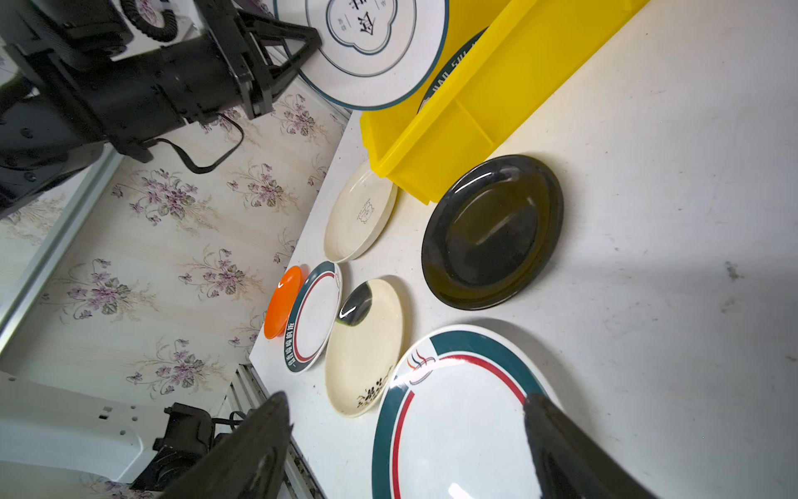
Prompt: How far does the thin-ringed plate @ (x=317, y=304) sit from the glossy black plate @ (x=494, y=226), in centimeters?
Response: 34.9 centimeters.

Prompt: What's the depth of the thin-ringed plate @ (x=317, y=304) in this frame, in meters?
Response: 0.498 meters.

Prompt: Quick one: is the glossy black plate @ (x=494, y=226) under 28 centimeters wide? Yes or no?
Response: Yes.

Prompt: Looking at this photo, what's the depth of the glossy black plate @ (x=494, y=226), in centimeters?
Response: 27.6 centimeters.

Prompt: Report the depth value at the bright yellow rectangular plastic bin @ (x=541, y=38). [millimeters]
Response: 247 millimeters.

